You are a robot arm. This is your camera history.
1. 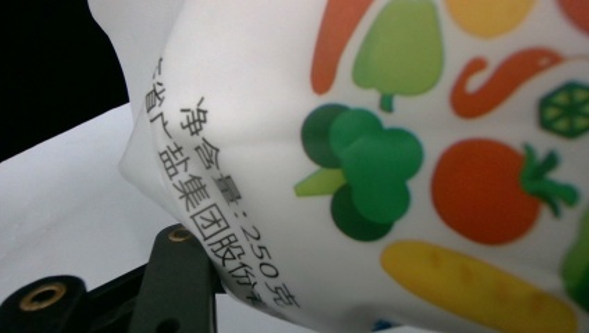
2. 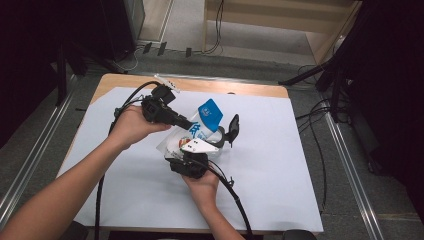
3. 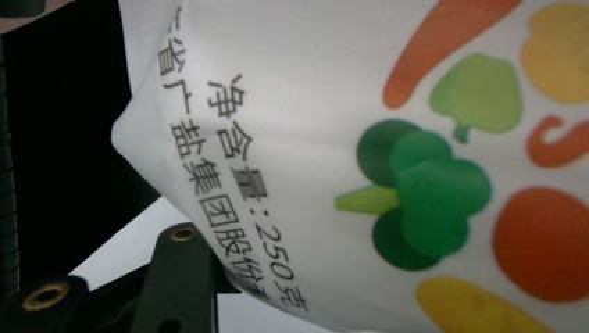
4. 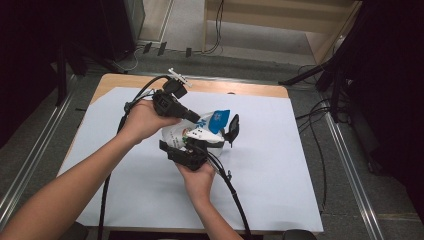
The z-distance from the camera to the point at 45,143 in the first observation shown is 311mm.
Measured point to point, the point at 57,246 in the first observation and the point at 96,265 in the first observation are 43mm apart.
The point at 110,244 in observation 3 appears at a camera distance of 346mm.
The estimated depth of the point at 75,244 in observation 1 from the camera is 200mm.
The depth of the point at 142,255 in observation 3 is 305mm.
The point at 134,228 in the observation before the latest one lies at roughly 350mm from the camera.
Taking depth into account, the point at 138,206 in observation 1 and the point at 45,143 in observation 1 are 182mm apart.
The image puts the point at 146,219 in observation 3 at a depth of 352mm.
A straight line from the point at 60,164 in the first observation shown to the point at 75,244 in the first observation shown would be 118mm long.
